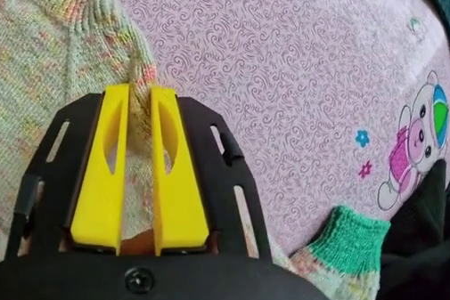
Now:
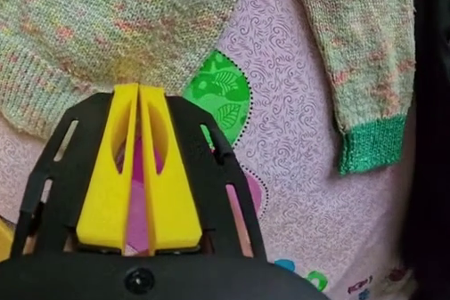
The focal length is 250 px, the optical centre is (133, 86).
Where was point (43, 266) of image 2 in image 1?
on the gripper
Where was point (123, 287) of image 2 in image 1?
on the gripper
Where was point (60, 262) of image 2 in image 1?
on the gripper
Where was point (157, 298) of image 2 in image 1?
on the gripper
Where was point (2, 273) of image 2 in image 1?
on the gripper
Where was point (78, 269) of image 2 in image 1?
on the gripper
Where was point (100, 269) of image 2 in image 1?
on the gripper
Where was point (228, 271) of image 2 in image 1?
on the gripper
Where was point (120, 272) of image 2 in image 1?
on the gripper
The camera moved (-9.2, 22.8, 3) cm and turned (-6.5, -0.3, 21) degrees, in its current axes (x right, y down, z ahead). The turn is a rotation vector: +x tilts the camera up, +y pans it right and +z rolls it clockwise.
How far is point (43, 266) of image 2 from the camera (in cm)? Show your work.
Match in image 1: it moves with the camera, so can't triangulate
Depth by eye: about 4.5 cm
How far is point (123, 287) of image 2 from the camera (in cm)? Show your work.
Match in image 1: it moves with the camera, so can't triangulate
Depth by eye: about 4.3 cm
